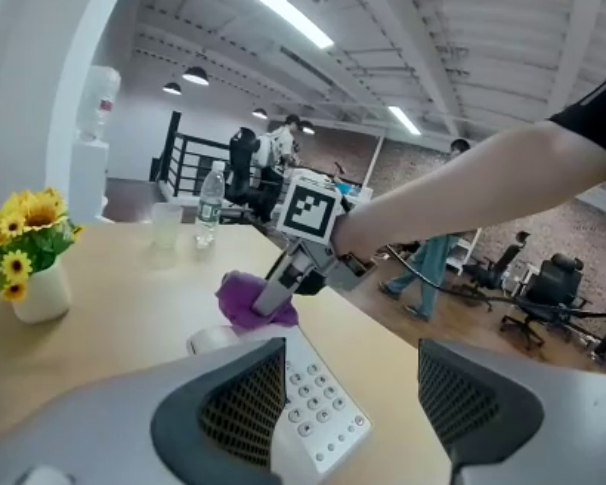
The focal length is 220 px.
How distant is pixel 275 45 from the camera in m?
3.175

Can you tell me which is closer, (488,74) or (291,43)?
(488,74)

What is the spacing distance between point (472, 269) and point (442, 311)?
0.945 meters

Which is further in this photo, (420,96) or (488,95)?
(420,96)

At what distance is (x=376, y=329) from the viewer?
464 millimetres

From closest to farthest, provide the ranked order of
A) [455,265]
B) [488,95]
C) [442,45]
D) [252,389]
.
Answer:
[252,389], [442,45], [488,95], [455,265]

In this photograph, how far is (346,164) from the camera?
5.174 m

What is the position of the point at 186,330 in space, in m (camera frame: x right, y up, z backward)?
(-0.195, -0.143, -0.348)

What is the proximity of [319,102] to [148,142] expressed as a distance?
4.030 m

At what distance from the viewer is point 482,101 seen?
239.3 centimetres

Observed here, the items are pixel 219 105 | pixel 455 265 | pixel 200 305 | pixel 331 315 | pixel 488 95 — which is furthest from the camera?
pixel 219 105

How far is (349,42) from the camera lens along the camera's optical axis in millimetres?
2520

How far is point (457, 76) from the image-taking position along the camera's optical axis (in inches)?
86.46

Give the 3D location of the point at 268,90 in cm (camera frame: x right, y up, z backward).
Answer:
(-101.6, 385.0, -513.5)

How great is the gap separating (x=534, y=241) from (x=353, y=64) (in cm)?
467.3

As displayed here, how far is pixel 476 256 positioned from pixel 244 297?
4751 mm

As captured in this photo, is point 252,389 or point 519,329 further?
point 519,329

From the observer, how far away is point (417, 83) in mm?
2816

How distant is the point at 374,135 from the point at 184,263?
209.57 inches

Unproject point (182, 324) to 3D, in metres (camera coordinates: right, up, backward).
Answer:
(-0.207, -0.137, -0.358)

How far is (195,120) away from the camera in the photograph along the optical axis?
4824 millimetres

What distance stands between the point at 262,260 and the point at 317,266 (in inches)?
15.62

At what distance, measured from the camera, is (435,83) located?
2.238 m
